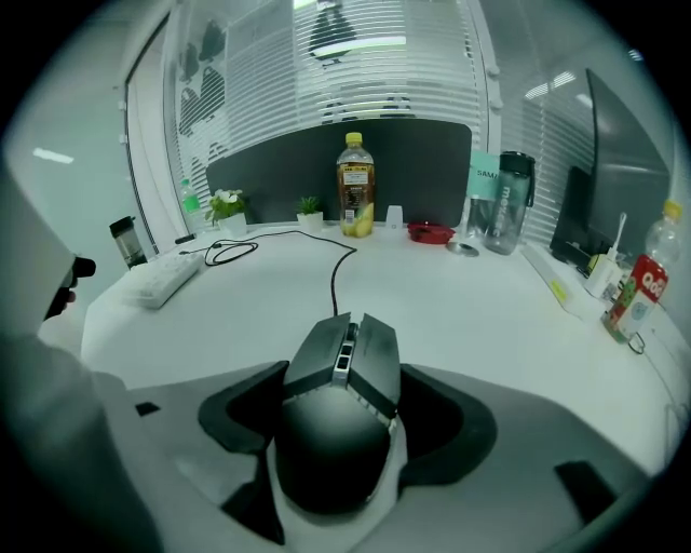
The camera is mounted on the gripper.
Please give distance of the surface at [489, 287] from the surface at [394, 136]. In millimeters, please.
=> 335 millimeters
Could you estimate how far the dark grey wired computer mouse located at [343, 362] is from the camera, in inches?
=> 3.7 inches
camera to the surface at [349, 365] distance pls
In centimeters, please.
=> 8.9 centimeters
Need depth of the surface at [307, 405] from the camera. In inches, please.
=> 2.9 inches
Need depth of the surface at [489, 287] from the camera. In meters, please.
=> 0.175 meters
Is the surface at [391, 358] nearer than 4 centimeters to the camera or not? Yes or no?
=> No
